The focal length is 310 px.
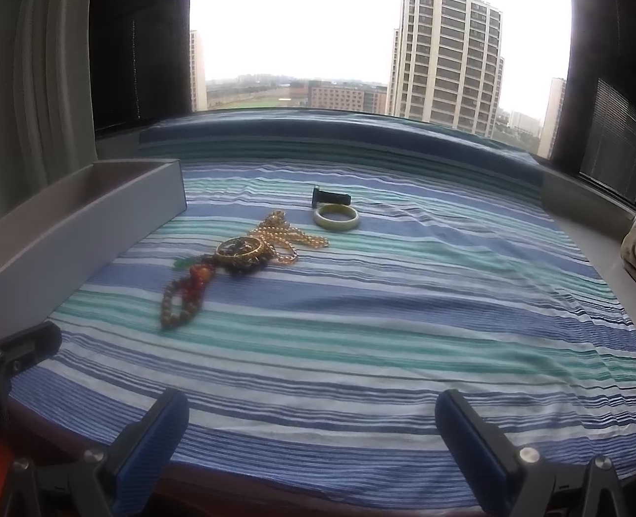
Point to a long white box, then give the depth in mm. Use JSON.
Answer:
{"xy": [69, 236], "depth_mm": 313}

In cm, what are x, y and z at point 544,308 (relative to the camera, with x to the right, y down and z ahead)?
(33.3, 6.3, 35.7)

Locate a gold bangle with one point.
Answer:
[239,249]

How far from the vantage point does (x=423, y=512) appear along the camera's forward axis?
15.2 cm

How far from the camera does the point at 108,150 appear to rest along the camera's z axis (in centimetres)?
83.9

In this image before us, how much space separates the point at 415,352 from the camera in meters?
0.29

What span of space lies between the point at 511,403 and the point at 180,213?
1.871ft

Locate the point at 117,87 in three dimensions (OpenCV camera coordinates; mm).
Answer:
(-764, -690, 863)

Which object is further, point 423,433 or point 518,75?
point 518,75

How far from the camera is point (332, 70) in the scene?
930 millimetres

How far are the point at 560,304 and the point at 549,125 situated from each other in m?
0.93

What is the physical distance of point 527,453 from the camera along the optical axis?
5.5 cm

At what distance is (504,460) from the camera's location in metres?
0.06

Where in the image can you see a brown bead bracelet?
(177,305)

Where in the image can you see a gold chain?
(289, 236)

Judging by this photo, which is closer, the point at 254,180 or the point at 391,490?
the point at 391,490

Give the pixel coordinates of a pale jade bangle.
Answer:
(337, 217)

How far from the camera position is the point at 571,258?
0.51 m

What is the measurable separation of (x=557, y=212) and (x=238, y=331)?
3.409ft

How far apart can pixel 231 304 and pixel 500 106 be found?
116.4 centimetres

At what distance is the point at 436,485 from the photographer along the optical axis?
6.71 inches

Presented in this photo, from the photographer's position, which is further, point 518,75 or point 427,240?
point 518,75
